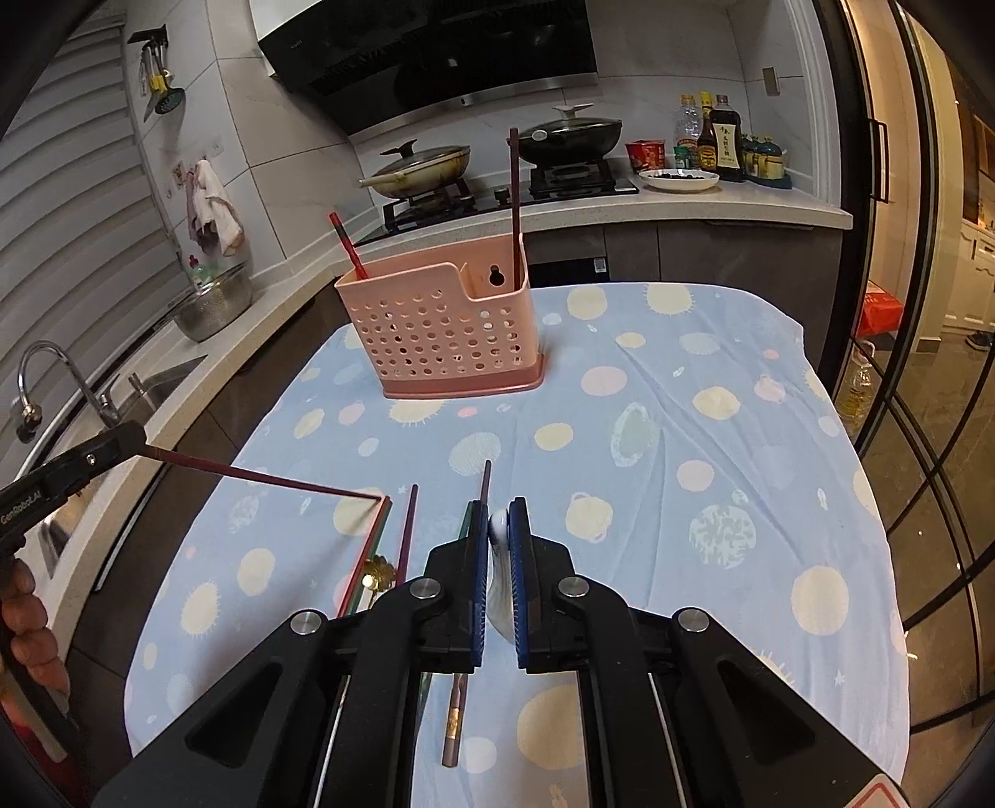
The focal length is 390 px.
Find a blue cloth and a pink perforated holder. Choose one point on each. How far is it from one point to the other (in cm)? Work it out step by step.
Blue cloth: at (682, 447), depth ≈ 28.9 cm
Pink perforated holder: at (443, 324), depth ≈ 35.0 cm
Difference across the image ≈ 23.0 cm
Depth difference = 35.0 - 28.9 = 6.1 cm
Total distance = √(difference across the image² + depth difference²) = √(23.0² + 6.1²) = 23.8 cm
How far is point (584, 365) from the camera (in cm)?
39.8
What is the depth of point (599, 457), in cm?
30.4
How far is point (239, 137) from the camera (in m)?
0.630
